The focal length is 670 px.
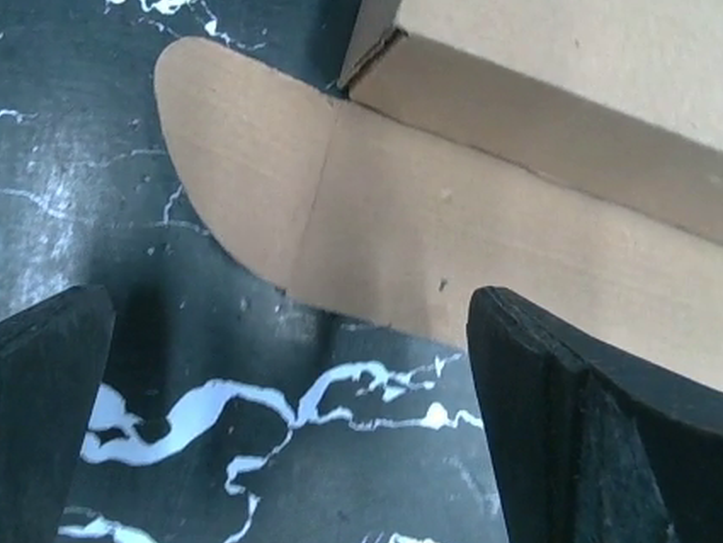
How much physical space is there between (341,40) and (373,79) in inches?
1.26

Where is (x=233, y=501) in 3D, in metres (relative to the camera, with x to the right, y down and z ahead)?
(-0.036, 0.065, 0.192)

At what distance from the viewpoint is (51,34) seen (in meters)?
0.172

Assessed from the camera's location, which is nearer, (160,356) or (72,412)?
(72,412)

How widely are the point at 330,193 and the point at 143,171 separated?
53 mm

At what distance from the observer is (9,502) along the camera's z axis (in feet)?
0.326

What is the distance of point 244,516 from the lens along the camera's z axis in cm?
19.2

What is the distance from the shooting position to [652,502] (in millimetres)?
78

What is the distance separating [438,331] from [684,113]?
0.089 meters

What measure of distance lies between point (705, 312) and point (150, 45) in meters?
0.187

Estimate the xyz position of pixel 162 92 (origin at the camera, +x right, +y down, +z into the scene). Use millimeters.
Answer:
(-55, -49, 179)

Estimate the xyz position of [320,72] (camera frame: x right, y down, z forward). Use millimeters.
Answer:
(-12, -57, 189)

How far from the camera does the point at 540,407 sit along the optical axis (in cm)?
11.2

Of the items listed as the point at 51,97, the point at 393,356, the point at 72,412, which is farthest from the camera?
the point at 393,356

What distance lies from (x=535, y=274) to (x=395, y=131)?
61 millimetres

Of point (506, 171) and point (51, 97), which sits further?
point (506, 171)

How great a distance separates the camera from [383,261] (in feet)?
0.644

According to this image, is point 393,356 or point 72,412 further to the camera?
point 393,356

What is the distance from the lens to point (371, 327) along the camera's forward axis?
197mm

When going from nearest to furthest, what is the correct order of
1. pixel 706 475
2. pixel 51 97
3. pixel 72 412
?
1. pixel 706 475
2. pixel 72 412
3. pixel 51 97

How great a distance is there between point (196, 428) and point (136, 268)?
0.157 feet

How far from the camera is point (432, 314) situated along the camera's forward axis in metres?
0.201

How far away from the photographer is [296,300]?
7.55 inches
